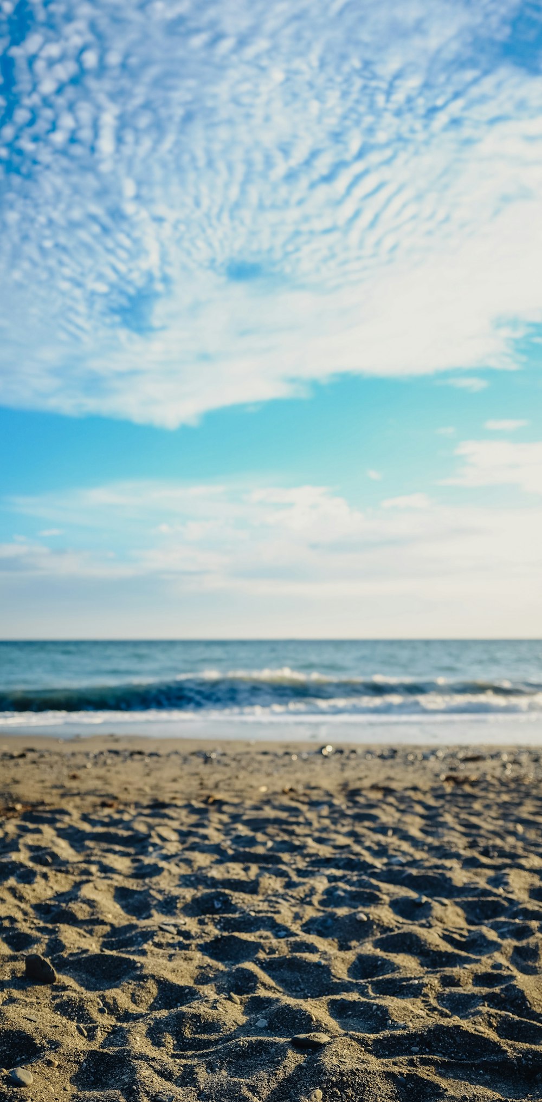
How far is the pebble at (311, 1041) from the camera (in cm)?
250.0
